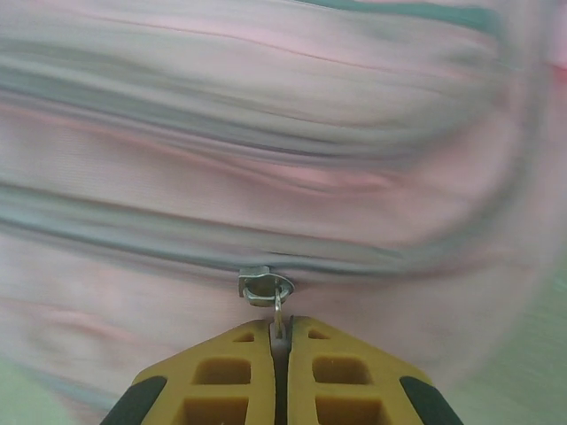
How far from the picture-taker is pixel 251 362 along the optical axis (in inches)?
2.76

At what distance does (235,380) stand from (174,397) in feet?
0.060

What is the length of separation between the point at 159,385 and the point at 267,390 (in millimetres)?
19

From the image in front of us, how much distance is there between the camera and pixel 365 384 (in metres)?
0.064

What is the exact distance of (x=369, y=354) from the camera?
2.82 inches

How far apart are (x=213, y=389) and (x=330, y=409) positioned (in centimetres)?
2.1

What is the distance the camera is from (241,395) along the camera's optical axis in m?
0.059

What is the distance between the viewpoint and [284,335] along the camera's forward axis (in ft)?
0.266

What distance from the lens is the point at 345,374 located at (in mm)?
73

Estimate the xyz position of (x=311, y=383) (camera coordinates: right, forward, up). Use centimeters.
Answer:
(0.5, 6.1, -3.1)

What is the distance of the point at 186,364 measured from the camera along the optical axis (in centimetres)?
6.8

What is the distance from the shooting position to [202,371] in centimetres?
6.9

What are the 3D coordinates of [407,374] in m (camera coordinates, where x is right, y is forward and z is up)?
(0.023, 0.064, -0.030)

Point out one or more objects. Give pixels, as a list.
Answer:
- slider [263,285]
